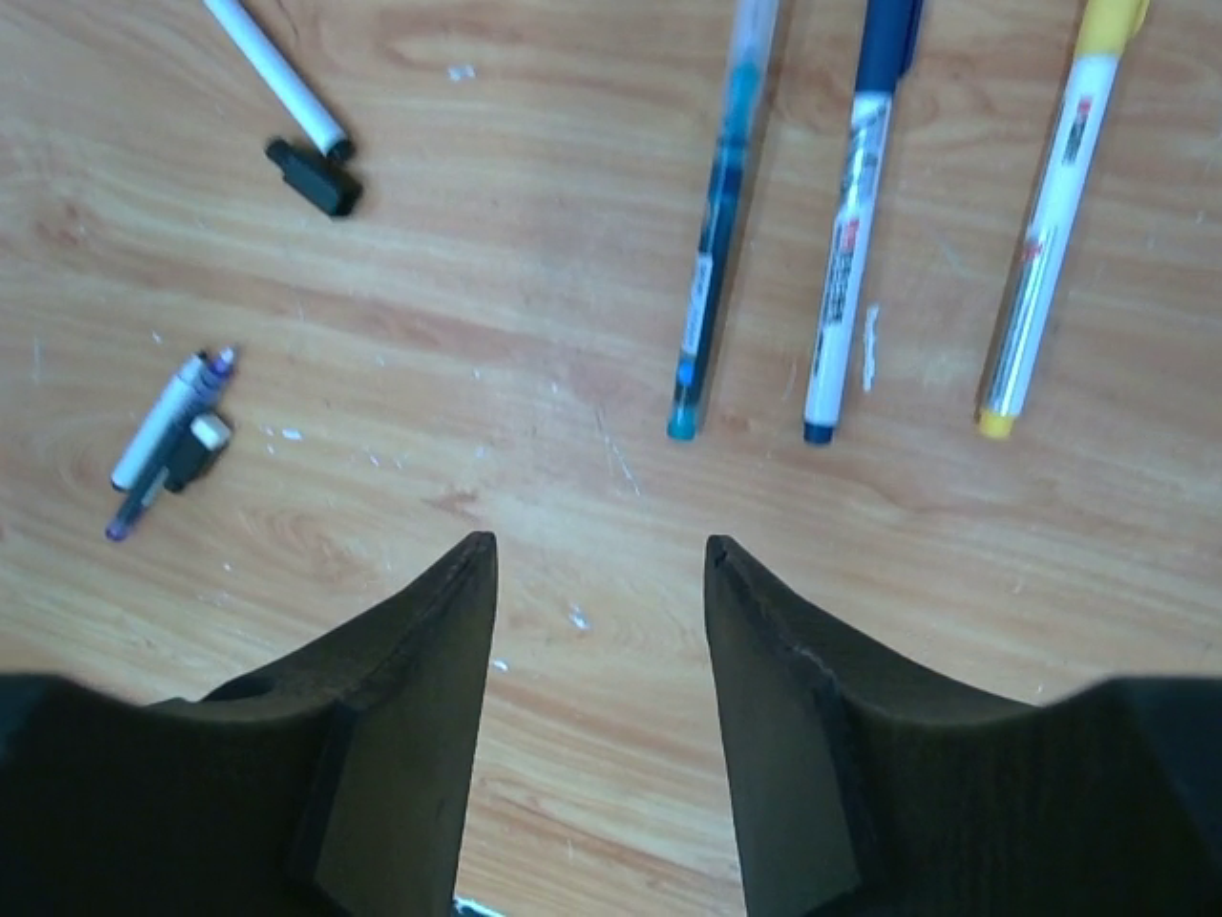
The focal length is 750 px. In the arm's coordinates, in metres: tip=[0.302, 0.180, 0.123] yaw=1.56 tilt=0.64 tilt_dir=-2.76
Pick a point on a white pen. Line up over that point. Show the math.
White pen: at (333, 142)
Going straight down, the gripper lands at: (672, 429)
Gap right in the image ≈ -0.116 m
Gap up in the image ≈ 0.091 m
Image right, in the arm's axes = (cos(yaw), sin(yaw)) = (cos(1.56), sin(1.56)) = (0.011, 1.000)
Image up, in the arm's axes = (-sin(yaw), cos(yaw)) = (-1.000, 0.011)
Move = gap right · image right + gap up · image up = -0.116 · (0.011, 1.000) + 0.091 · (-1.000, 0.011) = (-0.092, -0.115) m
Target = tip + move = (0.302, 0.180) + (-0.092, -0.115) = (0.210, 0.065) m
Distance to move = √((-0.092)² + (-0.115)²) = 0.147 m
Lined up already (within 0.02 m)? 0.147 ≥ 0.02, so no
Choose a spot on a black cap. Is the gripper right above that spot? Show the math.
Black cap: at (316, 176)
Going straight down, the gripper lands at: (672, 429)
Gap right in the image ≈ -0.123 m
Gap up in the image ≈ 0.081 m
Image right, in the arm's axes = (cos(yaw), sin(yaw)) = (cos(1.56), sin(1.56)) = (0.011, 1.000)
Image up, in the arm's axes = (-sin(yaw), cos(yaw)) = (-1.000, 0.011)
Move = gap right · image right + gap up · image up = -0.123 · (0.011, 1.000) + 0.081 · (-1.000, 0.011) = (-0.082, -0.122) m
Target = tip + move = (0.302, 0.180) + (-0.082, -0.122) = (0.220, 0.058) m
Distance to move = √((-0.082)² + (-0.122)²) = 0.147 m
Lined up (within 0.02 m)? 0.147 ≥ 0.02, so no
